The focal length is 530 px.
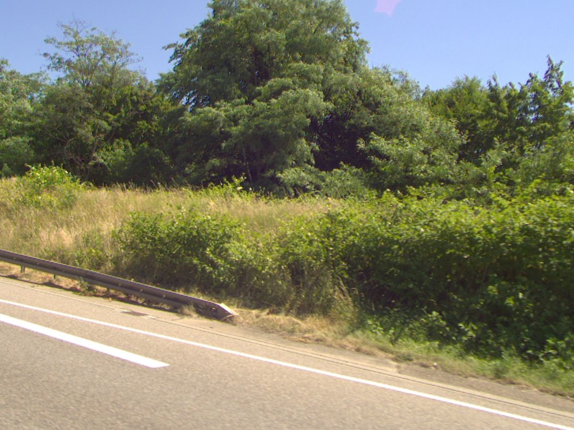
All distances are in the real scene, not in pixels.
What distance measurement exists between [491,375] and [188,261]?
724 centimetres

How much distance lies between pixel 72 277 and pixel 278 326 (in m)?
5.73

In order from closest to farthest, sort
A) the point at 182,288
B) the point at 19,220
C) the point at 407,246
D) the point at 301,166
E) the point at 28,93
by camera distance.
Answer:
the point at 407,246 → the point at 182,288 → the point at 19,220 → the point at 301,166 → the point at 28,93

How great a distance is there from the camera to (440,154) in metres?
25.1

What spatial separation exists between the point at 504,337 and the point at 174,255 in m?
7.99

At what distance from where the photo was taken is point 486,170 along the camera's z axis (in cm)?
2506

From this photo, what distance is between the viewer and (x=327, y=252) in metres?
11.5

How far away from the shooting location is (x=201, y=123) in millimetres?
24562

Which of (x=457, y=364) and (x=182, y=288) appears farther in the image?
(x=182, y=288)

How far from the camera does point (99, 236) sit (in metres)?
15.7

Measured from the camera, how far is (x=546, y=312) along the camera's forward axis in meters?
9.41

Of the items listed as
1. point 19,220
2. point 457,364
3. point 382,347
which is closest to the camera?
point 457,364

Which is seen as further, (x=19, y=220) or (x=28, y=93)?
(x=28, y=93)

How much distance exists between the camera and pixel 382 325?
1026 centimetres

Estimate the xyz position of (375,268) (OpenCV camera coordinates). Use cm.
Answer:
(197, 117, 1199)

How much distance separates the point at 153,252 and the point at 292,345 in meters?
6.32

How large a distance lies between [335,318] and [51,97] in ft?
127

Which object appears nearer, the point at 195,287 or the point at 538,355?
the point at 538,355

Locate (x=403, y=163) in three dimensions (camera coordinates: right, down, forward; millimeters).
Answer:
(5589, -2372, 26325)

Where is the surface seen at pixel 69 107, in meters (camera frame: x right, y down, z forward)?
(-15.54, -7.40, 37.13)

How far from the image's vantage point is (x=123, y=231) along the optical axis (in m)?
15.0

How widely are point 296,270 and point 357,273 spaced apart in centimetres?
147

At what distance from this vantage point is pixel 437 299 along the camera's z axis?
10756 millimetres
